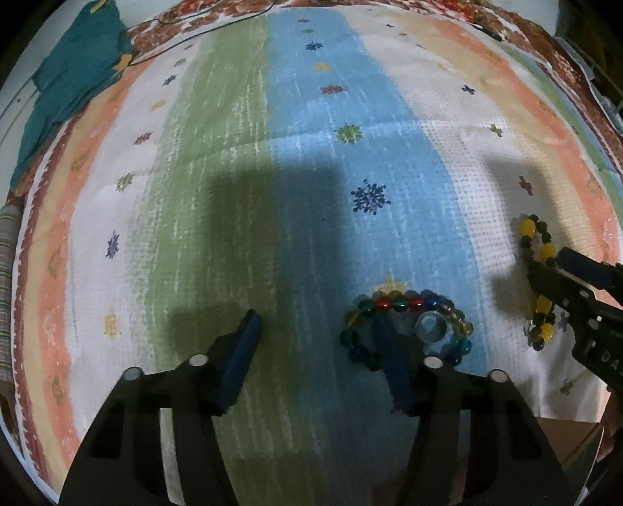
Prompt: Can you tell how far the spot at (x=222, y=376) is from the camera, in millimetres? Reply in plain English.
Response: Roughly 68 millimetres.

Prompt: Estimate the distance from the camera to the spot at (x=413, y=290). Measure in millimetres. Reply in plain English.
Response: I'd say 122 millimetres.

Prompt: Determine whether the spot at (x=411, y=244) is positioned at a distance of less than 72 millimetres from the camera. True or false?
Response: False

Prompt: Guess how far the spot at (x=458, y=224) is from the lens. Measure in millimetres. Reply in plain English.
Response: Estimated at 130 millimetres.

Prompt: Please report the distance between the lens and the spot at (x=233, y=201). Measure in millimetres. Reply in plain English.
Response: Around 142 millimetres.

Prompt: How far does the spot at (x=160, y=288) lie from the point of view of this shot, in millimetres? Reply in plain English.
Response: Looks like 124 millimetres.

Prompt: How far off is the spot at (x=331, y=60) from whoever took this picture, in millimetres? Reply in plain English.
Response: It's about 189 millimetres away.

